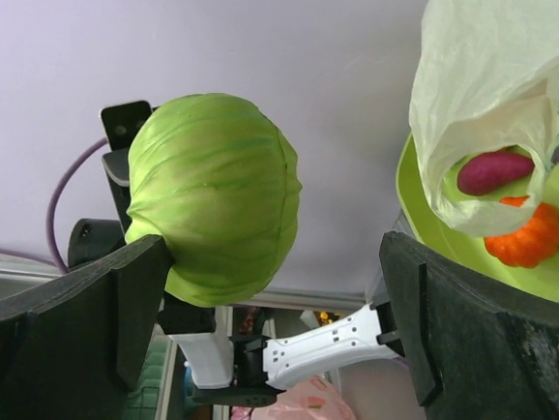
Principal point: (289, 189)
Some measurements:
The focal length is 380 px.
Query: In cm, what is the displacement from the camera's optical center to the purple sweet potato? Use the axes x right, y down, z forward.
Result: (26.1, -2.5, 49.0)
